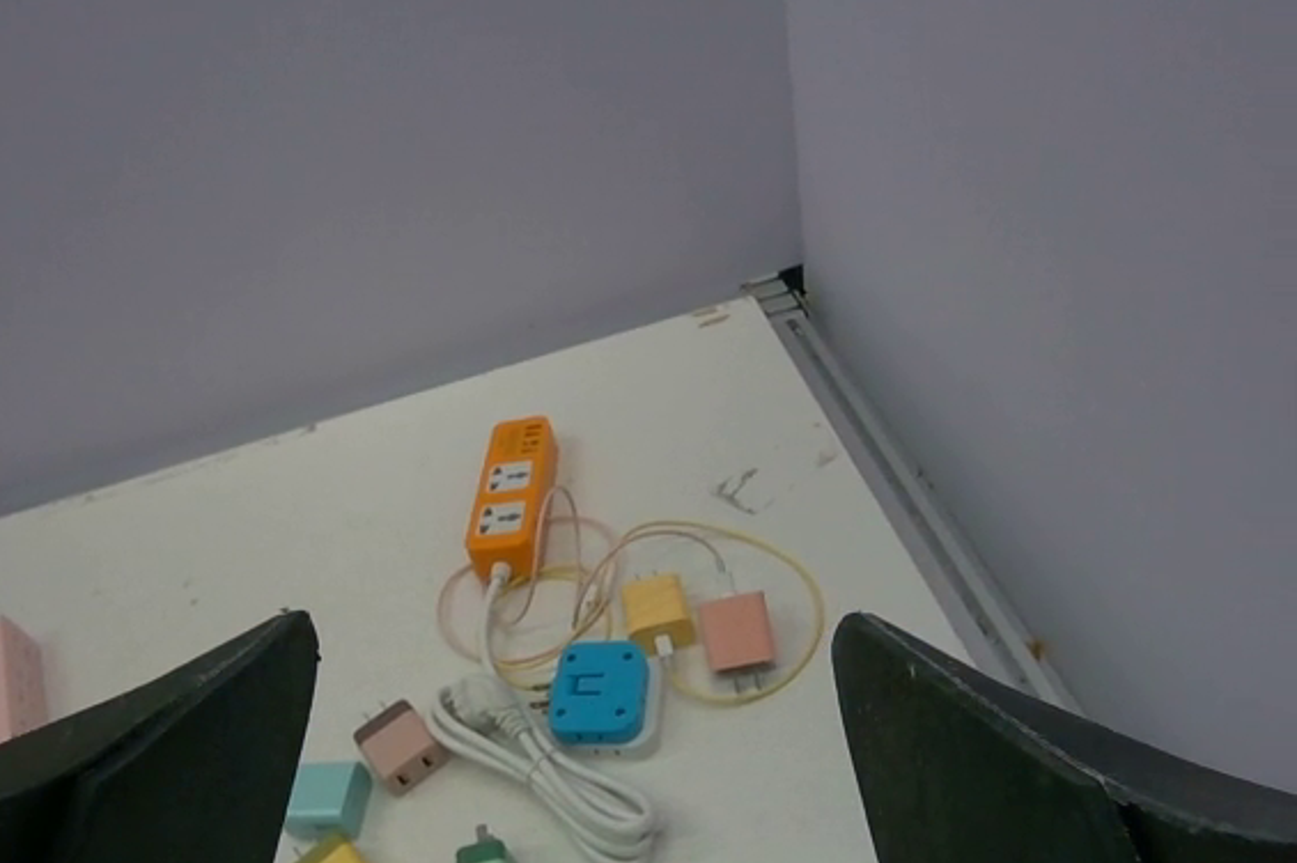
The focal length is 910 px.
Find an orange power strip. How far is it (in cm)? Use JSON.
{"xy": [508, 494], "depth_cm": 67.6}
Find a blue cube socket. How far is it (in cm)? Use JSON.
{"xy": [602, 694], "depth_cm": 53.7}
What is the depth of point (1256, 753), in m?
0.39
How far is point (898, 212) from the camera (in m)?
0.62
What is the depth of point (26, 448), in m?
0.89
